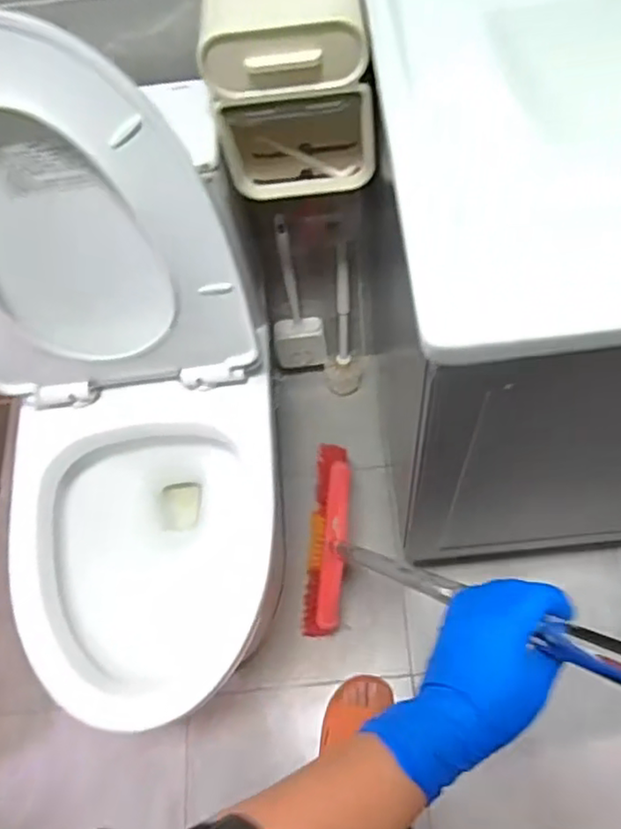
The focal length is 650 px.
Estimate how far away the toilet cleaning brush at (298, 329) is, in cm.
117.8
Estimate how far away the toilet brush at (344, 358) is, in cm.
123.1
